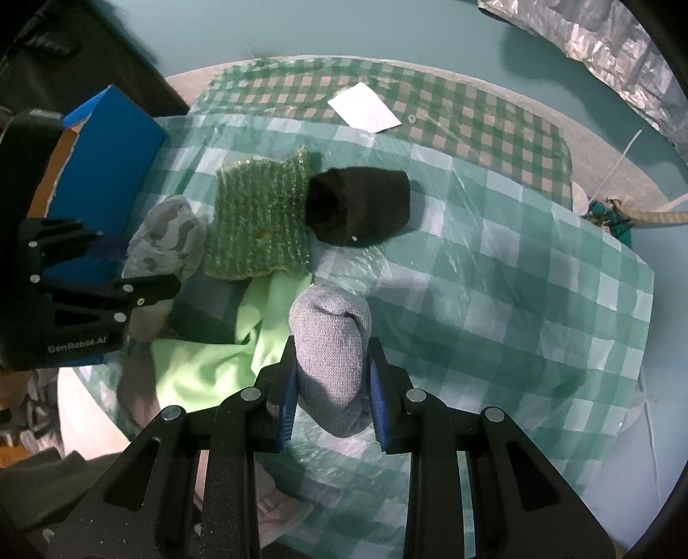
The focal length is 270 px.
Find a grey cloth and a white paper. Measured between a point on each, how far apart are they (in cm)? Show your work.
Grey cloth: pixel (328, 319), depth ≈ 9.7 cm
White paper: pixel (359, 105), depth ≈ 57.2 cm
Offset in the image plane ≈ 46.0 cm
Depth offset = 57.2 − 9.7 = 47.5 cm
Distance = √(offset in the image plane² + depth offset²) = √(46.0² + 47.5²) = 66.1 cm
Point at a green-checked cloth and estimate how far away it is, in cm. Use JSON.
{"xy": [457, 119], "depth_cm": 53.6}
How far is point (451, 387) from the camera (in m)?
0.164
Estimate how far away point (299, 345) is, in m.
0.101
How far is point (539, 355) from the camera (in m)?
0.154
